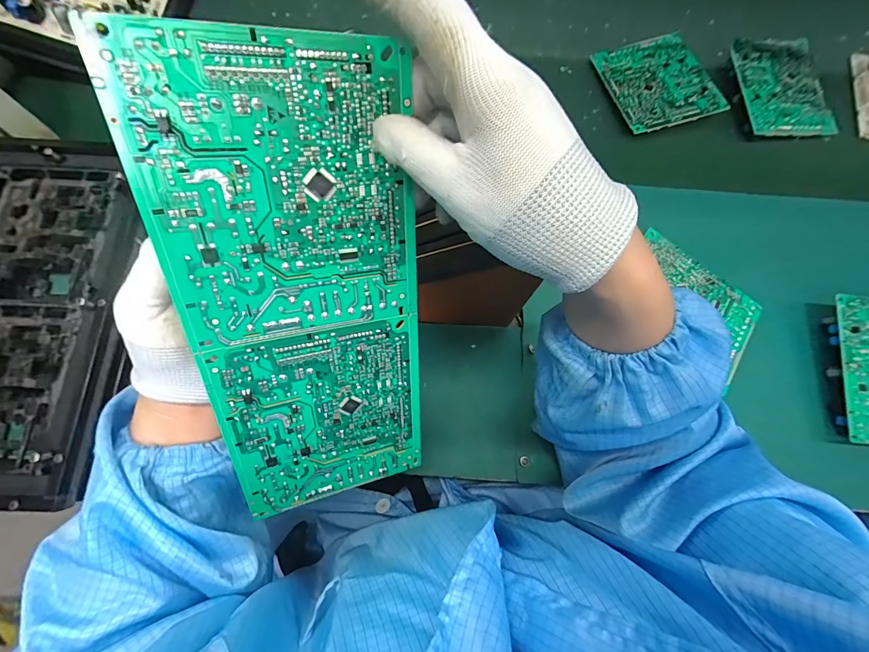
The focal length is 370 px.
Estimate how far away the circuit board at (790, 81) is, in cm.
48.5
